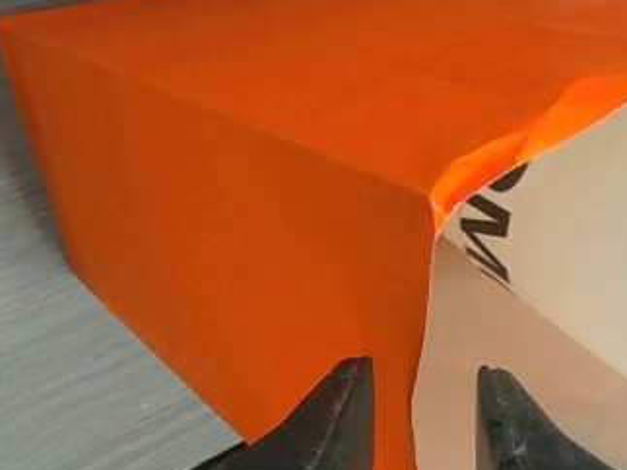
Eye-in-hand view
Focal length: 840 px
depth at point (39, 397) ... 39.1 cm
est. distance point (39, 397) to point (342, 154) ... 28.7 cm
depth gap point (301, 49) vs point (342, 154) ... 7.1 cm
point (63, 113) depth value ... 29.3 cm
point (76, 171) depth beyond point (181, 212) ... 7.7 cm
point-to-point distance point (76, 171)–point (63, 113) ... 2.1 cm
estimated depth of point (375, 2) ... 26.0 cm
